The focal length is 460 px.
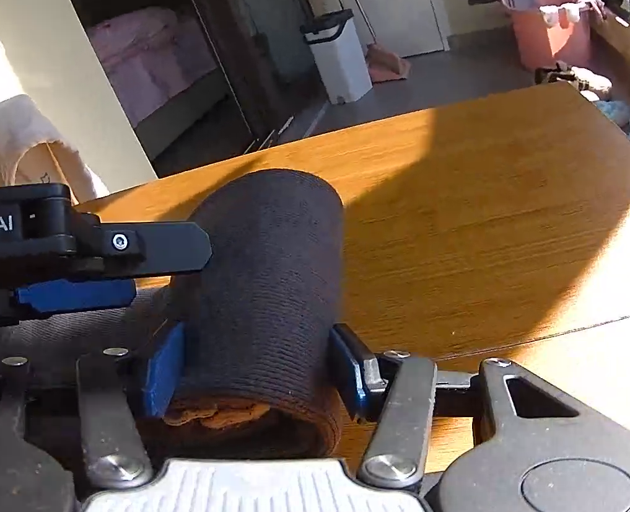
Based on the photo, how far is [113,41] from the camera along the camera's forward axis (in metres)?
1.686

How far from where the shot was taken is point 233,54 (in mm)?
1650

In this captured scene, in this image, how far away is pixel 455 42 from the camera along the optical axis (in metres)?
2.250

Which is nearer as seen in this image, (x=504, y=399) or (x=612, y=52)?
(x=504, y=399)

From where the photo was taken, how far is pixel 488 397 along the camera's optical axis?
81 mm

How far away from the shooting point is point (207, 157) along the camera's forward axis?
191.4cm

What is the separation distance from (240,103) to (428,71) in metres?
0.966

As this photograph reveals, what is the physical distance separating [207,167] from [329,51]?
1.676 metres

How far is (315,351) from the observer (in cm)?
12.4

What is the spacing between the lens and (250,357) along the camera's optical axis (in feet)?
0.378

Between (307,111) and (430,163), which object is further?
(307,111)

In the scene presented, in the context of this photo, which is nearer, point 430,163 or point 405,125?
point 430,163

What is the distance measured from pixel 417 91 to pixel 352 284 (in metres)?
1.896

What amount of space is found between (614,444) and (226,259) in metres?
0.116

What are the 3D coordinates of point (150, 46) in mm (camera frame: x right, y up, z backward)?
(-758, 985, -1913)

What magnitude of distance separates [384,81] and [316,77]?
37.8 centimetres

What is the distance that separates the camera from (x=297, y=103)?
2.094m

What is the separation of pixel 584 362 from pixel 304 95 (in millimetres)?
2156

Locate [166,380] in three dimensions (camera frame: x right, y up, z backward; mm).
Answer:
(-33, -29, -100)

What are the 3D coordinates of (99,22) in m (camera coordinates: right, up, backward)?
(-0.918, 1.013, -1.658)

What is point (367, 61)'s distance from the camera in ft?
7.064

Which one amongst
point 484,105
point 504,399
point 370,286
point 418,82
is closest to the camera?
point 504,399

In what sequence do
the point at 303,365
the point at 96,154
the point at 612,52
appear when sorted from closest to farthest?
the point at 303,365 < the point at 96,154 < the point at 612,52
